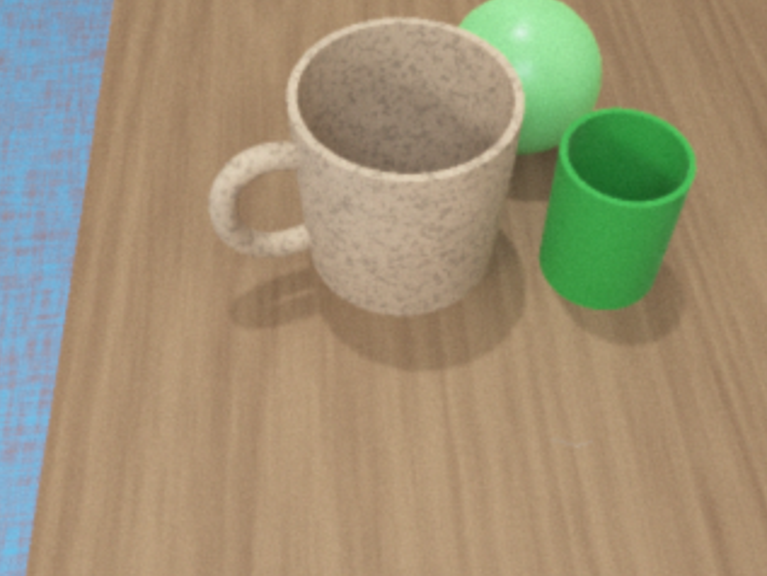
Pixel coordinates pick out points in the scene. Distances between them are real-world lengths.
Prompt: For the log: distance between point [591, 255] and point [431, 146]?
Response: Approximately 8.6 centimetres.

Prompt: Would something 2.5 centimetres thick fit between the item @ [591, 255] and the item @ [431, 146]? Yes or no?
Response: No.

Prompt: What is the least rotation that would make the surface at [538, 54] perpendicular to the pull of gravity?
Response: Approximately 35 degrees.

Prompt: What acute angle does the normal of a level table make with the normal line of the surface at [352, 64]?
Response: Approximately 89 degrees.

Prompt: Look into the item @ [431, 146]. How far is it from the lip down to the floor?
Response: Approximately 7.7 centimetres.

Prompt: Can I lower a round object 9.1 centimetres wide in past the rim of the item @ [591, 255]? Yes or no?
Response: No.

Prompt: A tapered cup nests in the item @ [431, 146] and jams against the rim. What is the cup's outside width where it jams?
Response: Approximately 7.5 centimetres.

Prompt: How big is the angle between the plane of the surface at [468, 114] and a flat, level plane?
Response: Approximately 88 degrees.

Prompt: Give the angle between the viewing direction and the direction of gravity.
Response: Approximately 36 degrees.

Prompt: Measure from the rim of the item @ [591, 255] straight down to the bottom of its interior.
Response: Approximately 5.4 centimetres.

